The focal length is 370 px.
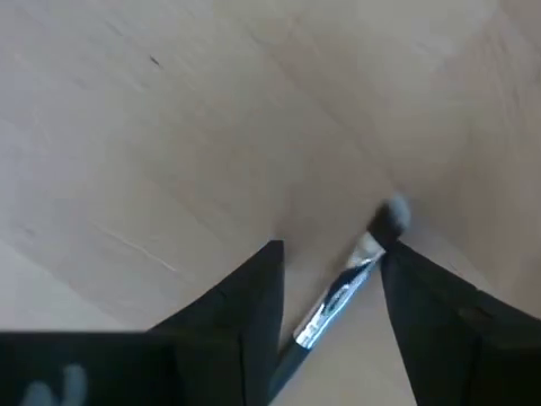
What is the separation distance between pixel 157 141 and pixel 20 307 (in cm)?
7.2

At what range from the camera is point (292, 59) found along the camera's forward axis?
0.304 ft

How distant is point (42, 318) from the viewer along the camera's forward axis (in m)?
0.123

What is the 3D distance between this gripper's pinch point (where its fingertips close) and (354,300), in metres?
0.015

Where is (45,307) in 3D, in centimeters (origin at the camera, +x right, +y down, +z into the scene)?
(-7.1, 3.3, 12.1)

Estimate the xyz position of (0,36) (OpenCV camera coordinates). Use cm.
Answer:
(-6.6, -4.1, 9.6)

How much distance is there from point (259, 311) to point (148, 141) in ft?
0.189

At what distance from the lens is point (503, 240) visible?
10.5 cm

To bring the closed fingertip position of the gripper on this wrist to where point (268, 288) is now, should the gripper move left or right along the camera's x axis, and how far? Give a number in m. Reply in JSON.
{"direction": "left", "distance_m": 0.020}

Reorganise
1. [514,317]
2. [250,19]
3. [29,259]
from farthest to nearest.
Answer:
1. [29,259]
2. [250,19]
3. [514,317]

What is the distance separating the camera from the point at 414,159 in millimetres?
99

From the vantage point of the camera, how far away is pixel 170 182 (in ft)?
0.345

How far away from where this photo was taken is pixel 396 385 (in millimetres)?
124

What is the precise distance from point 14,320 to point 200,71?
100 millimetres

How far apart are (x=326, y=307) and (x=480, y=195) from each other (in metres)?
0.057

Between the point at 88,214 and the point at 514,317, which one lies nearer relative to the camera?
the point at 514,317

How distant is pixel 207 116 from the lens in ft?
0.324

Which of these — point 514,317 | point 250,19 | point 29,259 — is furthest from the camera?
point 29,259

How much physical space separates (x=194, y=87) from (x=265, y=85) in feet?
0.060

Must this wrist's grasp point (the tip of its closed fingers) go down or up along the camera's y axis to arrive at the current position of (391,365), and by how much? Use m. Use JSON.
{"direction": "down", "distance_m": 0.037}

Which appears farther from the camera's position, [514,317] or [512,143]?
[512,143]

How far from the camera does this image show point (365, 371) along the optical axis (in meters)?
0.123

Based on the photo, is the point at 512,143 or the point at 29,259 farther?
the point at 29,259

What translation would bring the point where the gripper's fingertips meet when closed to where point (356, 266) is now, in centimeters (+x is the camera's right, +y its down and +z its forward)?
(0.7, 0.1, 0.2)

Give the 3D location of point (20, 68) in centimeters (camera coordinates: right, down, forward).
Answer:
(-6.3, -3.4, 9.8)

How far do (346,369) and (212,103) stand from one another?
3.77 inches

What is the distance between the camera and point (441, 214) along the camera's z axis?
4.06 inches
